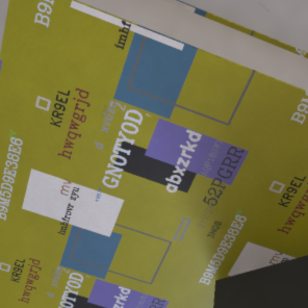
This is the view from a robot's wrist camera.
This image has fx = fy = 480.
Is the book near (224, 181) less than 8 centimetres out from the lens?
nope
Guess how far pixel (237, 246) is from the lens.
14.9 centimetres
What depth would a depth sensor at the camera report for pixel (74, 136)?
13.5 centimetres
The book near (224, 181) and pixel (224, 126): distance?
1.8 centimetres
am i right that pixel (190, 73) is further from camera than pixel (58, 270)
nope
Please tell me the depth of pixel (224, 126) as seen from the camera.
12.5 centimetres
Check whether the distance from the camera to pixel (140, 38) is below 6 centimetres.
nope
